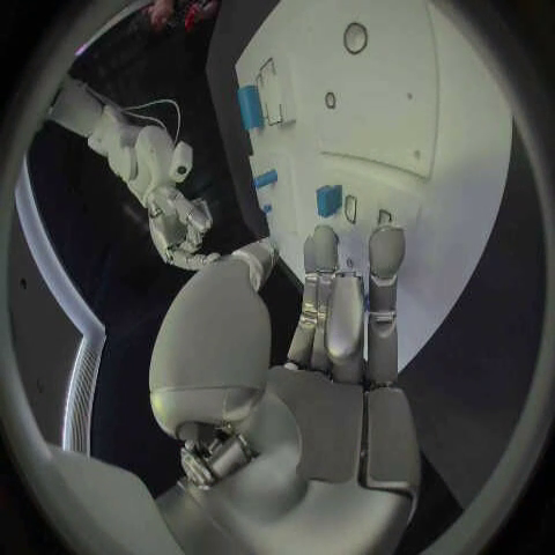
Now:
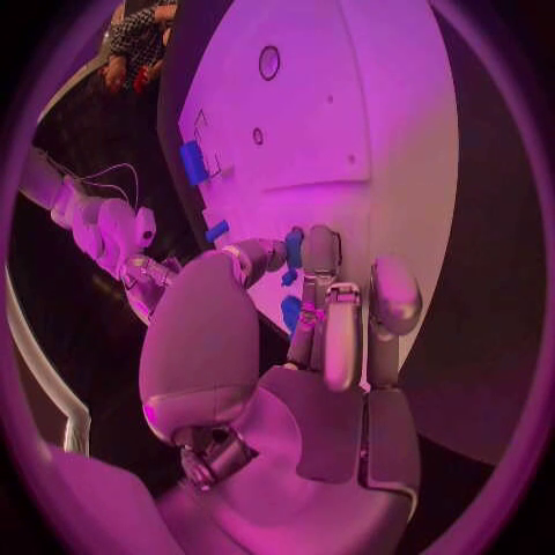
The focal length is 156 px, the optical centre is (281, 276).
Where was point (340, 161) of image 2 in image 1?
[407, 152]
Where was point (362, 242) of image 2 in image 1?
[409, 228]
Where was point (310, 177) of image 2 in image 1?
[376, 155]
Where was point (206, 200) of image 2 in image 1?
[255, 147]
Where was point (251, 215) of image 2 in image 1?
[306, 172]
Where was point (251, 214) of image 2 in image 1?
[306, 170]
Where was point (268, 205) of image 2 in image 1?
[327, 167]
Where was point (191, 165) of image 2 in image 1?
[249, 109]
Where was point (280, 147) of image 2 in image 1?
[352, 118]
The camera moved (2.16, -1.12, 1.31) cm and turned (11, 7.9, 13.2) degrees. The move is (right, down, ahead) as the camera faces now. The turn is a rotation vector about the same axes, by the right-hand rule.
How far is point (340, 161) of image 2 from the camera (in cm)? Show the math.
In image 1: (407, 152)
Lens distortion: too large to triangulate
Estimated depth ≈ 8.3 cm
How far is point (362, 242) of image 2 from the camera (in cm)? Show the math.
In image 1: (409, 228)
Lens distortion: too large to triangulate
Estimated depth ≈ 10.3 cm
